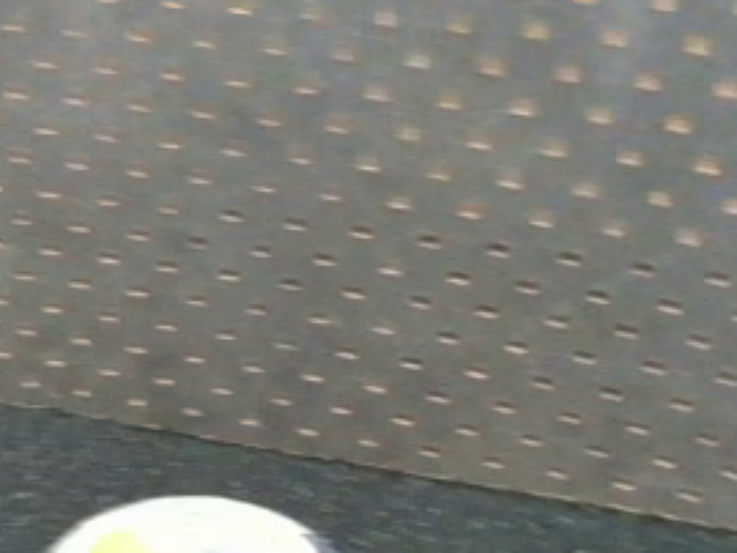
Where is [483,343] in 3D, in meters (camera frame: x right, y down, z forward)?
(0.044, 0.027, 0.357)

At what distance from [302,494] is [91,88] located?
0.599 feet

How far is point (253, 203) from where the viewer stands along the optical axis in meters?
0.352

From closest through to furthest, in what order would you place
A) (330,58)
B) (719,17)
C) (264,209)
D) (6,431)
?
(719,17), (330,58), (264,209), (6,431)

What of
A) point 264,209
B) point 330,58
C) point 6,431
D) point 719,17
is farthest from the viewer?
point 6,431

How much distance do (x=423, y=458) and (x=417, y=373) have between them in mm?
40

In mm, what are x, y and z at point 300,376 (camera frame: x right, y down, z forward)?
(-29, 42, 375)

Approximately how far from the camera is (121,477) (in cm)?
36.0

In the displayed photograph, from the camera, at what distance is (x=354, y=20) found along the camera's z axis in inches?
12.73

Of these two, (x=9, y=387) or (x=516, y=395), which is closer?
(x=516, y=395)

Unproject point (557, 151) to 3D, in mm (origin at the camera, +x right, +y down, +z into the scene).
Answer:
(65, -43, 329)

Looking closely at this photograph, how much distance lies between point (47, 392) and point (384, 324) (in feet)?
0.524

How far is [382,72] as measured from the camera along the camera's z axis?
32.8 cm

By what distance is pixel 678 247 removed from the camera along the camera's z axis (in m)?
0.334

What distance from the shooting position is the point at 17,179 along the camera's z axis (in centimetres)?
36.1

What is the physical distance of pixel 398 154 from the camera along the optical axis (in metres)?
0.337

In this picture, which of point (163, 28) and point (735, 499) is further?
point (735, 499)

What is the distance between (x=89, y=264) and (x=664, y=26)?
0.233 metres

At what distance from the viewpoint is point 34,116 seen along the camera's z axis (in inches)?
13.83

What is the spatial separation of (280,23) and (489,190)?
0.314 ft

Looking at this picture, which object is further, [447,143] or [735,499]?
[735,499]

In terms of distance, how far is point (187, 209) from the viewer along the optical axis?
1.169 ft

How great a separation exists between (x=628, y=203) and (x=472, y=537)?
0.453 ft
